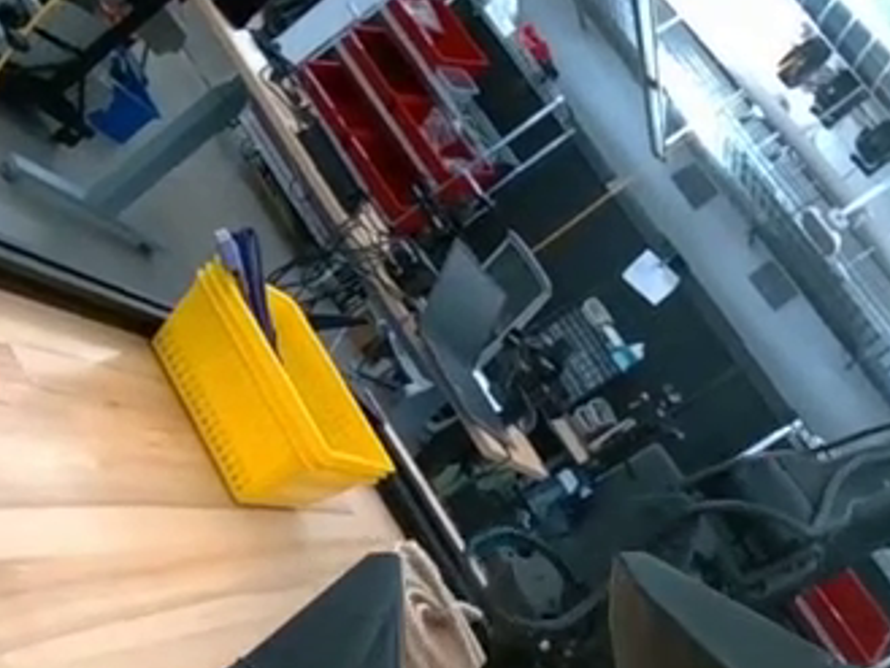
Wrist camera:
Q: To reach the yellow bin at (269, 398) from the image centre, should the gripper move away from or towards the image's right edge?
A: away from
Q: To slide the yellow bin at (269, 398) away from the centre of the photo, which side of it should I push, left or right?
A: right
